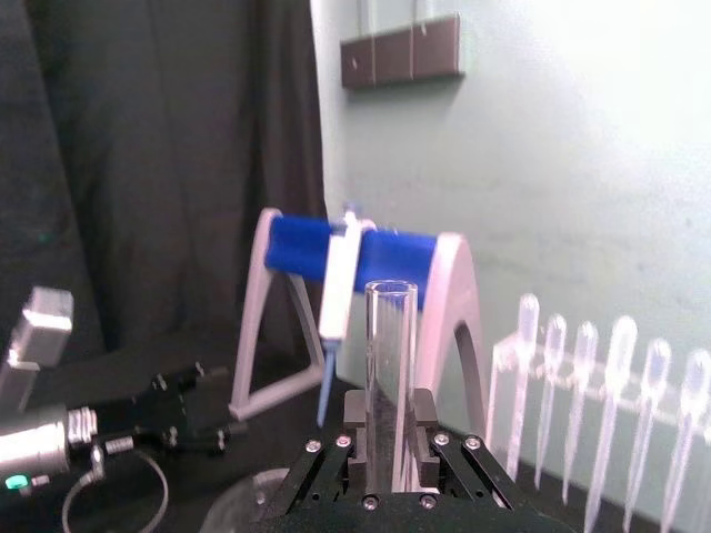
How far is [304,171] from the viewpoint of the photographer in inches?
37.63

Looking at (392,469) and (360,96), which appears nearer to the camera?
(392,469)

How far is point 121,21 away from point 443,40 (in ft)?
1.736

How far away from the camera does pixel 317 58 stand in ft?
3.095

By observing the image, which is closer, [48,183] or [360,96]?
[48,183]

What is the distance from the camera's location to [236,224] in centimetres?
91.0

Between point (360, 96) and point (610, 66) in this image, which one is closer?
point (610, 66)

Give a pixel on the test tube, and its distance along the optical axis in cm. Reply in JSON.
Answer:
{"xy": [391, 355], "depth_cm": 14.0}

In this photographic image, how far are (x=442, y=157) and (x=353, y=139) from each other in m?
0.224

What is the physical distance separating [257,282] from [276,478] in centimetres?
29.3

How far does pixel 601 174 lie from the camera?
2.103 feet

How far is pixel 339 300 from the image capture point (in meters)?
0.441

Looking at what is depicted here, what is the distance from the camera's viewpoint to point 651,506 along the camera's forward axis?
0.700 m

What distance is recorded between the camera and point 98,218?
2.452 ft

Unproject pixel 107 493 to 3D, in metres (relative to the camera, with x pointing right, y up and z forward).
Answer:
(-0.265, -0.242, 0.463)

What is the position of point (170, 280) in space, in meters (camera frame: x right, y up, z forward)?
(-0.363, -0.026, 0.857)

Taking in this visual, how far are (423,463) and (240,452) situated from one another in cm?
46.0

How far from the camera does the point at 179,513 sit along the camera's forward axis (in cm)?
44.0
